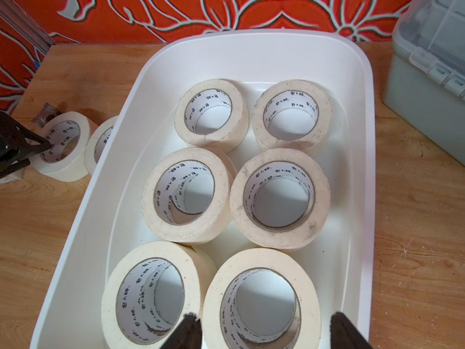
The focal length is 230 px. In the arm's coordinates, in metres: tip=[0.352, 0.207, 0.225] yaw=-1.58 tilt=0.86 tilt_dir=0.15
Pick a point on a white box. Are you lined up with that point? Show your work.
White box: pixel (364, 209)
Going straight down, the gripper lands at: (293, 305)
Offset right in the image ≈ 0.075 m
Offset up in the image ≈ 0.084 m
Image right, in the arm's axes = (cos(yaw), sin(yaw)) = (cos(-1.58), sin(-1.58)) = (-0.009, -1.000)
Image up, in the arm's axes = (-sin(yaw), cos(yaw)) = (1.000, -0.009)
Move = offset right * image right + offset up * image up = 0.075 * (-0.009, -1.000) + 0.084 * (1.000, -0.009) = (0.083, -0.076) m
Target = tip + move = (0.352, 0.207) + (0.083, -0.076) = (0.435, 0.131) m
Length of the move = sqrt(0.083^2 + (-0.076)^2) = 0.113 m
Lined up (within 0.02 m)? 0.113 >= 0.02, so no
